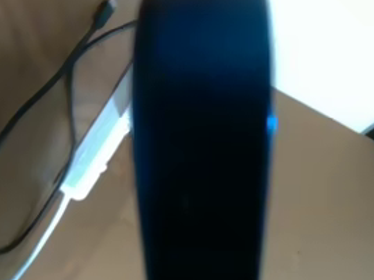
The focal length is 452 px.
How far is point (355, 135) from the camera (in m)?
0.967
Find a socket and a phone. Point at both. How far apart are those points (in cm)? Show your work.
Socket: pixel (98, 156), depth ≈ 51.7 cm
Phone: pixel (198, 149), depth ≈ 4.5 cm
Gap in the image plane ≈ 13.7 cm
Depth gap = 51.7 - 4.5 = 47.2 cm
Total distance = √(gap in the image plane² + depth gap²) = √(13.7² + 47.2²) = 49.1 cm
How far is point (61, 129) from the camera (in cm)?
43.9
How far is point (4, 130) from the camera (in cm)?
34.4
